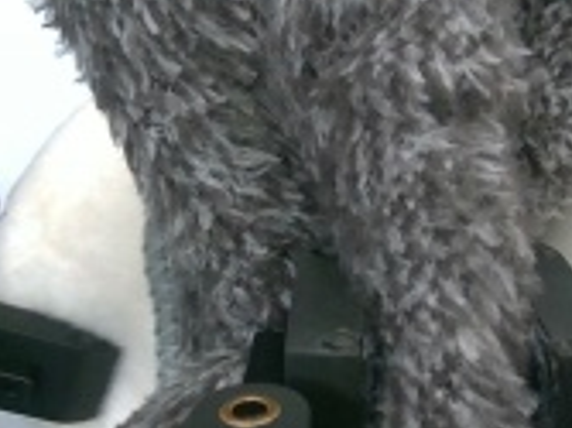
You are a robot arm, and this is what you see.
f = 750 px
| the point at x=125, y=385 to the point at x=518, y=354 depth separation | 0.092 m. |
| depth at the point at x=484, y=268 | 0.077 m. |
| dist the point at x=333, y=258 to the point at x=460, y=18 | 0.032 m. |
